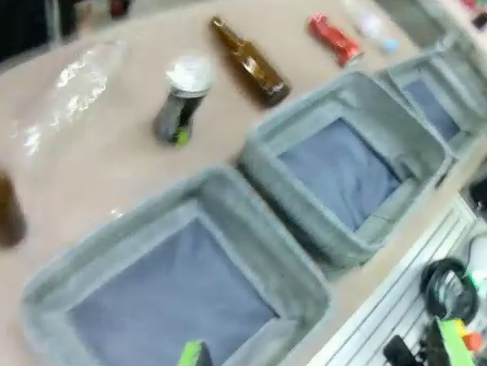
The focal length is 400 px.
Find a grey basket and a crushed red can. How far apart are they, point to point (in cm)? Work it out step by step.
Grey basket: at (355, 98), depth ≈ 66.6 cm
Crushed red can: at (333, 38), depth ≈ 72.5 cm
Difference in the image plane ≈ 15.6 cm
Depth difference = 72.5 − 66.6 = 5.9 cm
Distance = √(difference in the image plane² + depth difference²) = √(15.6² + 5.9²) = 16.7 cm
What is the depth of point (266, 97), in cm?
58.7
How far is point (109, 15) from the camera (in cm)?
143.2
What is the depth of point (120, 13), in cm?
140.5
